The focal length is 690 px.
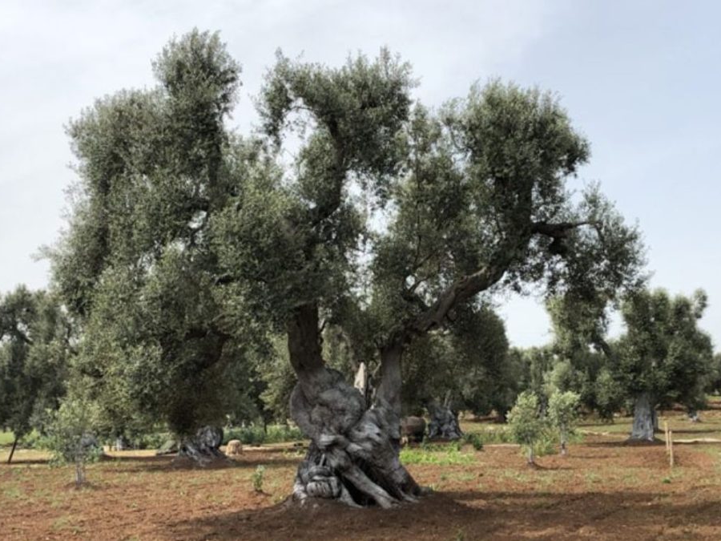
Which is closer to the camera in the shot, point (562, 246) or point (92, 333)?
point (92, 333)

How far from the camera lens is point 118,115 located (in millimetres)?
21662

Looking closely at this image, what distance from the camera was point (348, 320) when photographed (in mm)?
22699

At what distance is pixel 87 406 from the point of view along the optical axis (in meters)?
23.3

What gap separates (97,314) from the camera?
1931 cm

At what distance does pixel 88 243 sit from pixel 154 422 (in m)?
6.20

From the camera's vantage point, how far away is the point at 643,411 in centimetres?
5601

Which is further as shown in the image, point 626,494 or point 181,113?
point 626,494

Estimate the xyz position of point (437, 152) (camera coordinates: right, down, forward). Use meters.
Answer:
(2.62, -4.00, 23.25)

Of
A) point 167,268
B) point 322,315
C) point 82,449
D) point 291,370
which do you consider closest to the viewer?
point 167,268

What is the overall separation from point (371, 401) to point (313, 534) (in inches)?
273

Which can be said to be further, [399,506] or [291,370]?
[291,370]

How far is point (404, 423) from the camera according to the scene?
59938mm

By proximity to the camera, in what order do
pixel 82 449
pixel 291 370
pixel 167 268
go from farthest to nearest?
pixel 291 370 > pixel 82 449 > pixel 167 268

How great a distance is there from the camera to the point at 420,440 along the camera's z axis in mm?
61254

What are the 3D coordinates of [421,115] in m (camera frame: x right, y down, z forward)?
(2.07, -5.22, 23.17)

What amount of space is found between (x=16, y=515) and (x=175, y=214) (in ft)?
42.4

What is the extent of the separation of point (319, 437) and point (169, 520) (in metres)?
5.61

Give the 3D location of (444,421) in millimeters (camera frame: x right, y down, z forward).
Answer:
(8190, 14716, 66984)

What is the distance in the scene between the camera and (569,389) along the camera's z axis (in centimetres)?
6240

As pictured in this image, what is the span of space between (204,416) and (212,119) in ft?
39.8

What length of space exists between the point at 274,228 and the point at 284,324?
2.66 m

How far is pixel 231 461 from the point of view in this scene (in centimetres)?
4680
